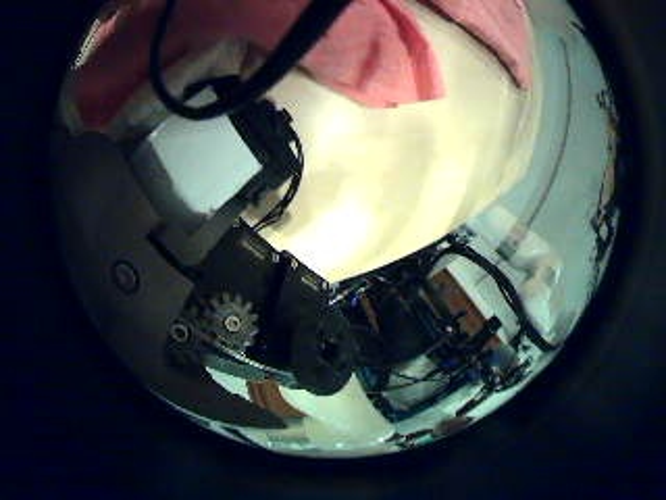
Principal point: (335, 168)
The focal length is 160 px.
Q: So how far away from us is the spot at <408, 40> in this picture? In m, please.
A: 0.072 m or so.
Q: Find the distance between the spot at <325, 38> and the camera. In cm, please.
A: Roughly 6.2 cm.
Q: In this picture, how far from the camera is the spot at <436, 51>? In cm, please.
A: Close to 7.8 cm.
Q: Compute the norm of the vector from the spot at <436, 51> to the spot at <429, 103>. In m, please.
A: It's about 0.038 m.
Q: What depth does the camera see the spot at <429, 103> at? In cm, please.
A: Maybe 9.5 cm.
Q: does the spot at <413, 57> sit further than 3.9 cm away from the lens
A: Yes
